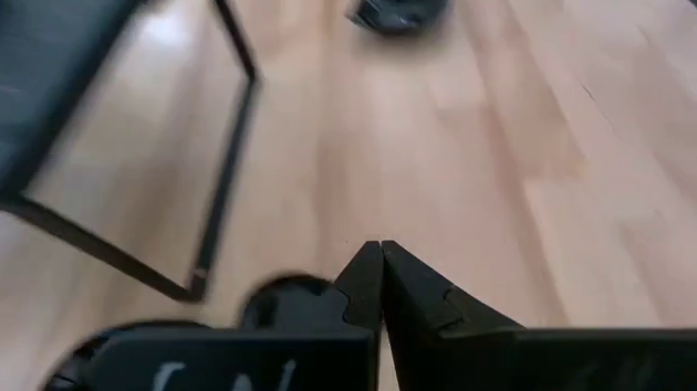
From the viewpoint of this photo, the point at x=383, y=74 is 31.9 centimeters away.
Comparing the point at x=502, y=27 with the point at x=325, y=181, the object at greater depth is the point at x=502, y=27.
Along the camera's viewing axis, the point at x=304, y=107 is 30.8 centimeters out.
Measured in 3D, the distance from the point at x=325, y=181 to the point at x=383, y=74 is 12.2 centimeters.
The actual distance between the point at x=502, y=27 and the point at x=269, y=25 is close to 23.7 centimeters.
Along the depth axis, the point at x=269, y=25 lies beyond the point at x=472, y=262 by 16.8 centimeters.
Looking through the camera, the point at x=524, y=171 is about 24.6 centimeters away.
